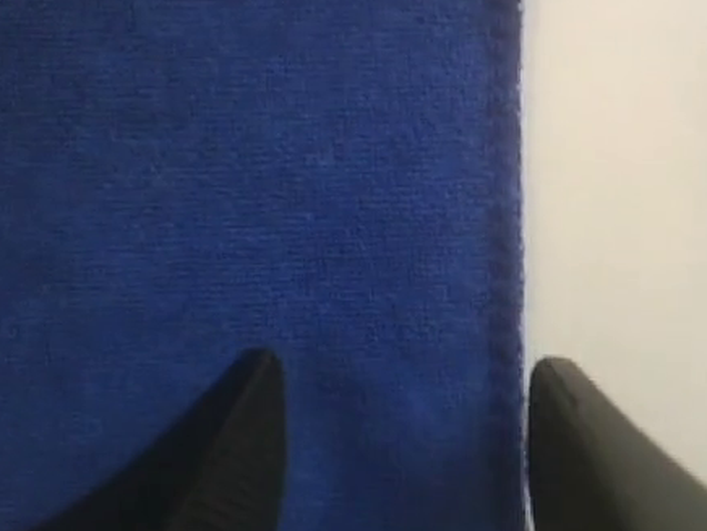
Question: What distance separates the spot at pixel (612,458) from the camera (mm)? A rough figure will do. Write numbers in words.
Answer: eighty-eight millimetres

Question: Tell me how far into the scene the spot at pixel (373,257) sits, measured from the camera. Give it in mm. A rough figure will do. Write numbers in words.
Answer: one hundred thirty-seven millimetres

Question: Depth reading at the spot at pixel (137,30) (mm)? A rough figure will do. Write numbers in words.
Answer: one hundred thirty-five millimetres

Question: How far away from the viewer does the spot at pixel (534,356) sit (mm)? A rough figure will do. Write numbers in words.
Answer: one hundred thirty-nine millimetres

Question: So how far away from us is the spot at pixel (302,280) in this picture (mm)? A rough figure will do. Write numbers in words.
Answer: one hundred thirty-eight millimetres

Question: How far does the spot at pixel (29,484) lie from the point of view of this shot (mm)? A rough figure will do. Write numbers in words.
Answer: one hundred forty-one millimetres

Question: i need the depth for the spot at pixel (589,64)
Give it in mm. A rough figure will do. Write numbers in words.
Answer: one hundred thirty-four millimetres

